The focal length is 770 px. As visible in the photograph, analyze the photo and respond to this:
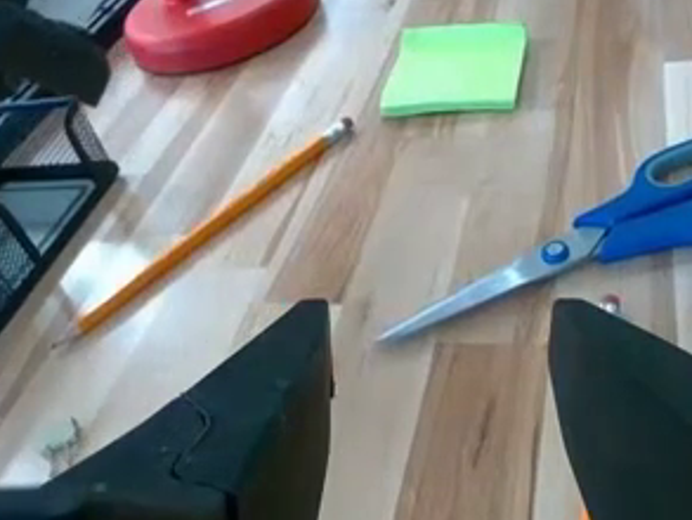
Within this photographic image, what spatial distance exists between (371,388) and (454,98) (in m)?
0.19

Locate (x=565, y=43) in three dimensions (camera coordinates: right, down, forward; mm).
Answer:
(128, -126, 432)

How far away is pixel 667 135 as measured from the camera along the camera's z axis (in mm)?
349

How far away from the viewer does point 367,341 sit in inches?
12.19

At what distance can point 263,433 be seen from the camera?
0.07m

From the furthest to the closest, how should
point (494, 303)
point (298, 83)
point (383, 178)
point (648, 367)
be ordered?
1. point (298, 83)
2. point (383, 178)
3. point (494, 303)
4. point (648, 367)

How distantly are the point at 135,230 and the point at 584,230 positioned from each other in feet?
0.77

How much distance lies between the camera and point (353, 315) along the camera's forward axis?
0.32 metres

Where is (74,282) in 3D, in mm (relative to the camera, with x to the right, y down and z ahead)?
(-136, 11, 393)

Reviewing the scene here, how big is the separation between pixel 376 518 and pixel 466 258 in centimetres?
12.0

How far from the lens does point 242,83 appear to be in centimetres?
50.7

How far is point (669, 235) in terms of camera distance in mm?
293

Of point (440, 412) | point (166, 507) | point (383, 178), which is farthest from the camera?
point (383, 178)

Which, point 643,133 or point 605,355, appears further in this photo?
point 643,133

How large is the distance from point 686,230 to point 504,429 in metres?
0.11

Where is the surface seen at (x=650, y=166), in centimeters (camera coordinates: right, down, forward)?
(13.1, -4.0, 32.0)

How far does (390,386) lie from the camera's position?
0.29 meters

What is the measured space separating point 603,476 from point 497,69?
35.9 centimetres

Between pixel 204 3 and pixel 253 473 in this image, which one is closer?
pixel 253 473

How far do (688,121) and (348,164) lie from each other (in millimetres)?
170

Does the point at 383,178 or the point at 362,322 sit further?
the point at 383,178

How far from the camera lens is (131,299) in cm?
37.1

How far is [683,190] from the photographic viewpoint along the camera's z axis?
0.30 meters
